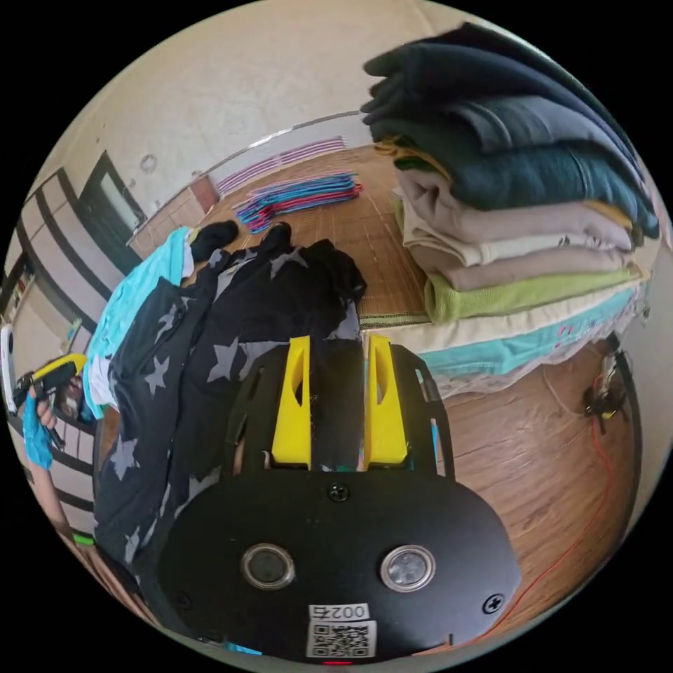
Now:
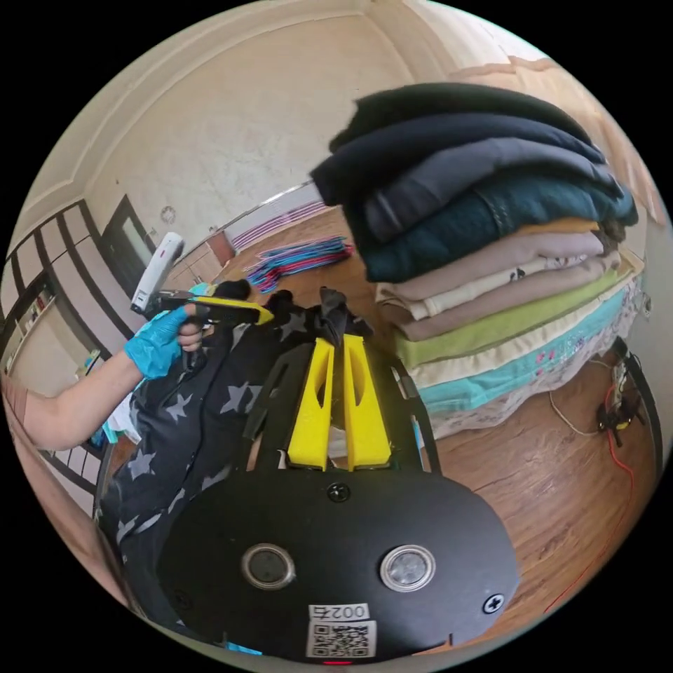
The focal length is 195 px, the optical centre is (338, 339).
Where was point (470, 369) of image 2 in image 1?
[505, 331]
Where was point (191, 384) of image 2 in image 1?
[170, 345]
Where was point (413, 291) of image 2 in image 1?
[479, 229]
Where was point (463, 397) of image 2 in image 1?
[495, 360]
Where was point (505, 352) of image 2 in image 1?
[535, 319]
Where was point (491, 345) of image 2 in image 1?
[525, 308]
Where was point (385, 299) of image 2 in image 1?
[415, 240]
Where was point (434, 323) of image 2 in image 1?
[484, 273]
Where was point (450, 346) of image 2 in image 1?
[494, 303]
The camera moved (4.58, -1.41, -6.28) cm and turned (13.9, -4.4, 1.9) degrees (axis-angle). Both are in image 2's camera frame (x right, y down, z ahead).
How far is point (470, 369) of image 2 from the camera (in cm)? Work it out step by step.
In image 1: (505, 331)
Lens distortion: too large to triangulate
Depth by eye ≈ 25.3 cm
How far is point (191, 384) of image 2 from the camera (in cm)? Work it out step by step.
In image 1: (170, 345)
Lens distortion: too large to triangulate
Depth by eye ≈ 35.5 cm
